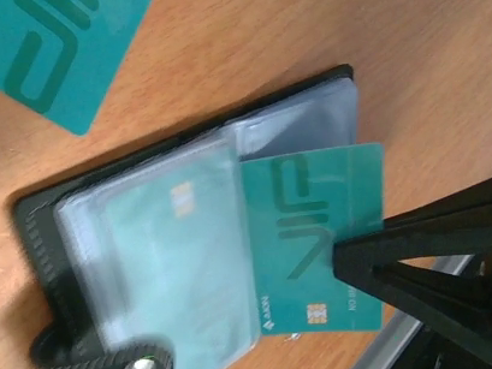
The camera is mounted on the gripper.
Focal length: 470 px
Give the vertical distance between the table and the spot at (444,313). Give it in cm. About 7.0cm.
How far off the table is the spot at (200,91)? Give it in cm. About 0.0cm.
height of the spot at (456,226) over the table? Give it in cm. About 6.9cm.
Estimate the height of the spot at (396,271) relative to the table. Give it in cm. About 4.8cm.
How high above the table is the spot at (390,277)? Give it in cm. About 4.8cm.
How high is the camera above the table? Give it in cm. About 12.8cm.
